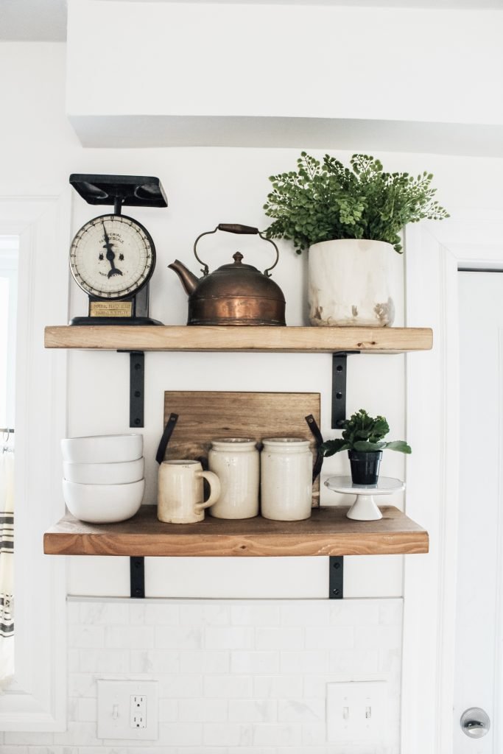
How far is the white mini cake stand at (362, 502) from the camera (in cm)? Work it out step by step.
Edges: (324, 485), (404, 487)
Real size ≈ 16.3 cm
Size in pixels = √((404 − 324)² + (487 − 485)²) = 80 px
Focal length ≈ 540 px
Depth = focal length × real size / size in pixels = 540 × 16.3 / 80 = 110.0 cm
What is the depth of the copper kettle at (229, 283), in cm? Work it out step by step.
Edges: (167, 266), (276, 266)
Real size ≈ 20.7 cm
Size in pixels = 276 − 167 = 109 px
Depth = focal length × real size / size in pixels = 540 × 20.7 / 109 = 102.6 cm
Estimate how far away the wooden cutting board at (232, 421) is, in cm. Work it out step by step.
Edges: (163, 423), (320, 423)
Real size ≈ 35.1 cm
Size in pixels = 320 − 163 = 157 px
Depth = focal length × real size / size in pixels = 540 × 35.1 / 157 = 120.7 cm
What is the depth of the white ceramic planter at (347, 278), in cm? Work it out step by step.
Edges: (306, 283), (397, 283)
Real size ≈ 17.2 cm
Size in pixels = 397 − 306 = 91 px
Depth = focal length × real size / size in pixels = 540 × 17.2 / 91 = 102.1 cm
